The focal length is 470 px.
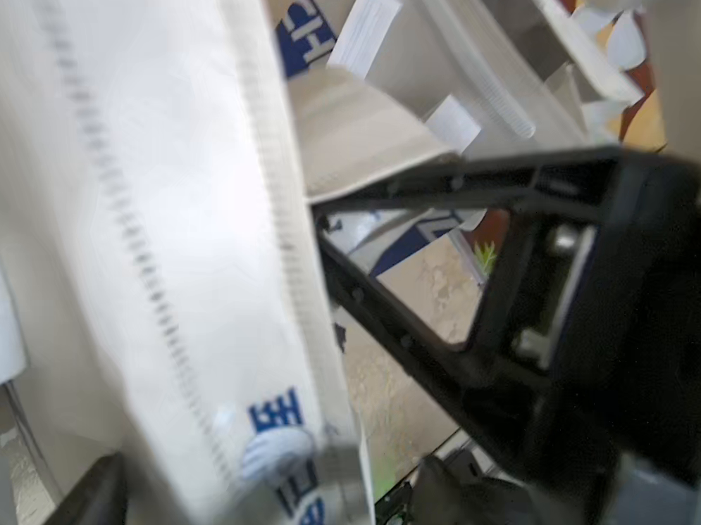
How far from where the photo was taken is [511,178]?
10.6cm

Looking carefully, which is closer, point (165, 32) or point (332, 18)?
point (165, 32)

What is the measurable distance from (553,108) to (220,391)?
235mm

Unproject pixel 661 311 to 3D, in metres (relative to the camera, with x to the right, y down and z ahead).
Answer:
(0.051, 0.007, 0.090)

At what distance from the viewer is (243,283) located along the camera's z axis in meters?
0.08

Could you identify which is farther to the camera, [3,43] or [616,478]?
[616,478]

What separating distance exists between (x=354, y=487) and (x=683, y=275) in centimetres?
6.8

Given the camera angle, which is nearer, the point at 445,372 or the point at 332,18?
the point at 445,372

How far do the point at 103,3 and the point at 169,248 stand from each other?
0.112 feet

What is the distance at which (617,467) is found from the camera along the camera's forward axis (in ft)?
0.26

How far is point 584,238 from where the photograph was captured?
3.85 inches

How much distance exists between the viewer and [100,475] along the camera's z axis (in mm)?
79

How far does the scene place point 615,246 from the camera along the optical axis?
0.10 meters

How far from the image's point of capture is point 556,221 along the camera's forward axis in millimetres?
105

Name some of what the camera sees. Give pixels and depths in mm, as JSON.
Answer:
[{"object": "takeout bag", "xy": [160, 169], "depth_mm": 67}]

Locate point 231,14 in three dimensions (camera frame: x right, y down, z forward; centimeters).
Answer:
(-1.8, -3.4, 6.5)

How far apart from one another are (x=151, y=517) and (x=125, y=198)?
0.06 meters

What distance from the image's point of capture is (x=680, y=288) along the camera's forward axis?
87 mm
